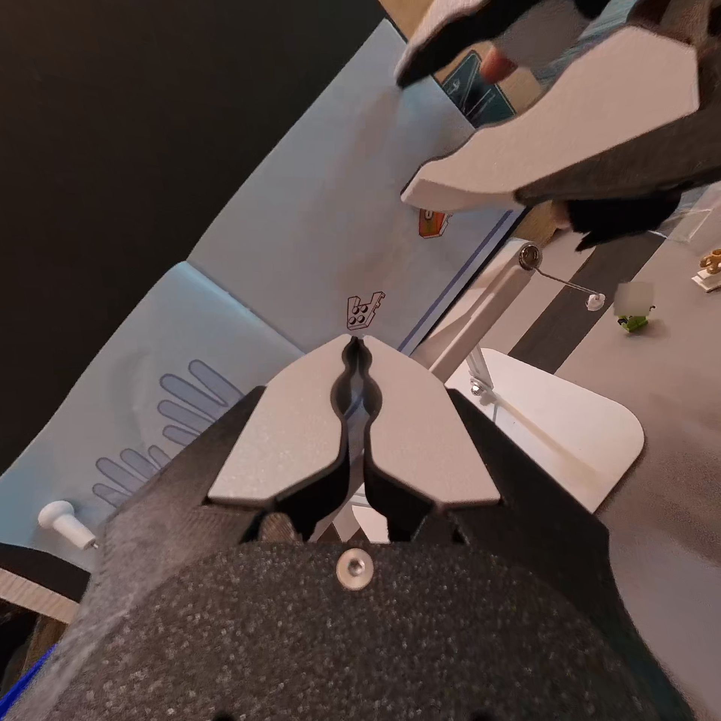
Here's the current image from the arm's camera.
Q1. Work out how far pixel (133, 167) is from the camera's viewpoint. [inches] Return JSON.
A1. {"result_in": 4.5}

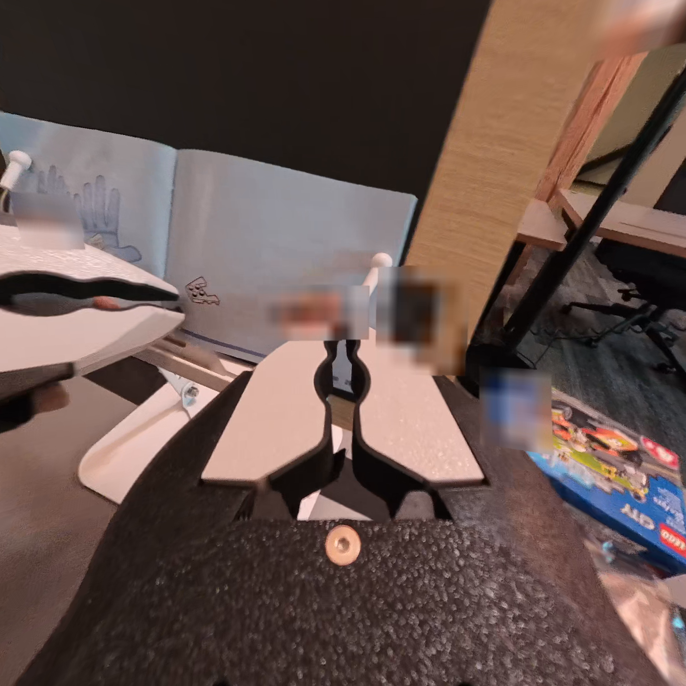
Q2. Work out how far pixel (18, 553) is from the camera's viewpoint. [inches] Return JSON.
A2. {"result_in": 8.9}

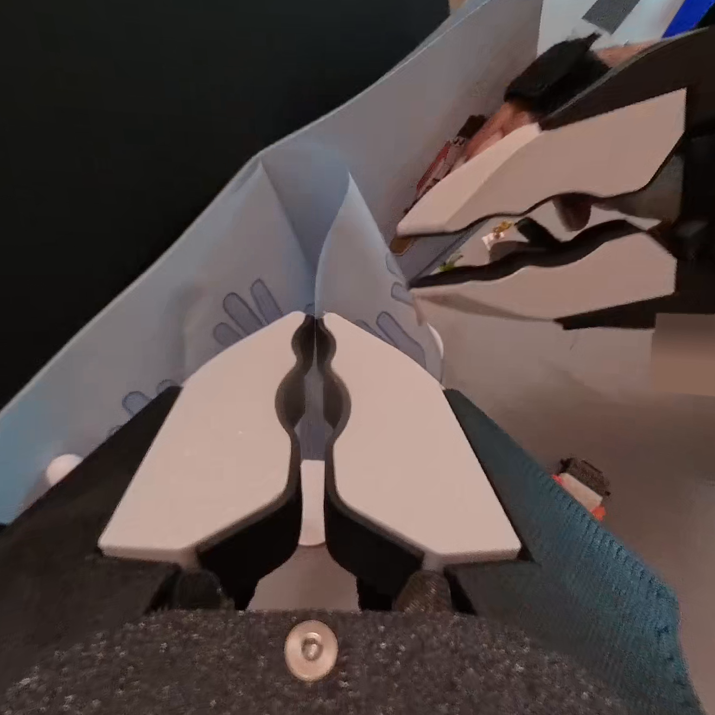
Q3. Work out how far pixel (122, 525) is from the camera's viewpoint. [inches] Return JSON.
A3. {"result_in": 2.5}

